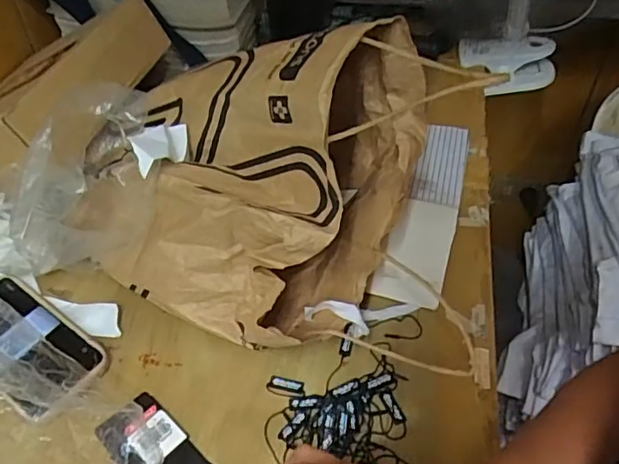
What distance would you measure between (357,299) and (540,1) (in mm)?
544

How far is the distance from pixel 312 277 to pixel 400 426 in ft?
0.485

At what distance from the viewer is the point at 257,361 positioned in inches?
18.17

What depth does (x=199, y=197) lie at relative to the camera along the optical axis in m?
0.432

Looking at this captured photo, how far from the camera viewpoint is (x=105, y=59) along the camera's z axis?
60.2cm

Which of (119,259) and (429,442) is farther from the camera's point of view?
(119,259)

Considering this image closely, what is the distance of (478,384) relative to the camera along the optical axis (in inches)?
17.68

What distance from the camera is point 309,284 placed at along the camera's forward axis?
0.500 meters

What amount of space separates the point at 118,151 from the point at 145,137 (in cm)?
5.9

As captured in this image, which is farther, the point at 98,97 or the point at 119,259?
the point at 119,259

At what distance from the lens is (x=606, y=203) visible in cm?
80.4

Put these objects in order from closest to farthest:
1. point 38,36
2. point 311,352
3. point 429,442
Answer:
point 429,442 < point 311,352 < point 38,36

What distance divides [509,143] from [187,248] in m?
0.910

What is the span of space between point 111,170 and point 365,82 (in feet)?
0.792

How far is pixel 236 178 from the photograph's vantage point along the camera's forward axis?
46.4cm

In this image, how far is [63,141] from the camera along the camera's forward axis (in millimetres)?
463

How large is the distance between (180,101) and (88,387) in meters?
0.262

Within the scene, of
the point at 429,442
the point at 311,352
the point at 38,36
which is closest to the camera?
the point at 429,442

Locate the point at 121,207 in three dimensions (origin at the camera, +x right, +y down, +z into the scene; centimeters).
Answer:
(-17.3, -2.3, 49.8)

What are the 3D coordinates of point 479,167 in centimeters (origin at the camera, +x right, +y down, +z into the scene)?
(19.5, -7.5, 64.8)

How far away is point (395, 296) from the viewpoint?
1.660 ft

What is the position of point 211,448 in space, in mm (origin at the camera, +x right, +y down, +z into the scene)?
(-75, 165, 416)

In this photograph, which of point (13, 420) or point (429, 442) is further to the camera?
point (429, 442)
